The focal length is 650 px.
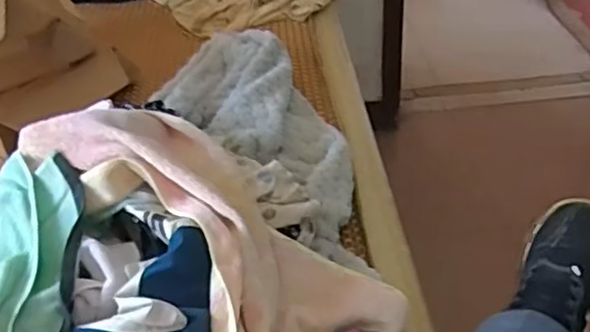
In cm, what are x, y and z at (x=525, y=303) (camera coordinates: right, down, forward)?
(24.3, 14.6, 71.1)

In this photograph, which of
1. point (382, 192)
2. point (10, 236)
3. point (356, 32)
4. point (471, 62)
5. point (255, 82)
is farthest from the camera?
point (471, 62)

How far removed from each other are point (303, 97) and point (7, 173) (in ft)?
1.653

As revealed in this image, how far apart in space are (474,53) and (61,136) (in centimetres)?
185.9

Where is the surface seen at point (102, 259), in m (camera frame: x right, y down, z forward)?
(-0.205, 0.099, 0.691)

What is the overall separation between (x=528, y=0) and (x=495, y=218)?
2.986ft

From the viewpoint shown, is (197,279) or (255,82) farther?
(255,82)

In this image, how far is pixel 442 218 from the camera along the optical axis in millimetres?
2059

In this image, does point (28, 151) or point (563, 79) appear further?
point (563, 79)

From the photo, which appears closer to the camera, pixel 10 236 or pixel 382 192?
pixel 10 236

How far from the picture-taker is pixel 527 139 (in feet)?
6.568

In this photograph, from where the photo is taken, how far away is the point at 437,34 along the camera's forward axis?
239.4 centimetres

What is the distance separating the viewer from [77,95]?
1114mm

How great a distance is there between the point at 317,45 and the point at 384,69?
73.6cm

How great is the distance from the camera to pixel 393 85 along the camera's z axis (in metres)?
1.949

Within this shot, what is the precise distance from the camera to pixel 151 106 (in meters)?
0.865

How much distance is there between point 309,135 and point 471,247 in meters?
1.223

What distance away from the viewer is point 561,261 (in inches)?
27.69

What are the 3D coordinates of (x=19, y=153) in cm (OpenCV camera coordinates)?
(-34.2, -1.5, 79.3)

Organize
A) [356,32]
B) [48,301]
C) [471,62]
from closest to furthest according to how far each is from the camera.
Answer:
[48,301], [356,32], [471,62]

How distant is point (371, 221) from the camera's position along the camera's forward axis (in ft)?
2.870

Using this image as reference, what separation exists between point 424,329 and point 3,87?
74.2 centimetres

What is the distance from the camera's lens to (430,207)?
207.3 centimetres
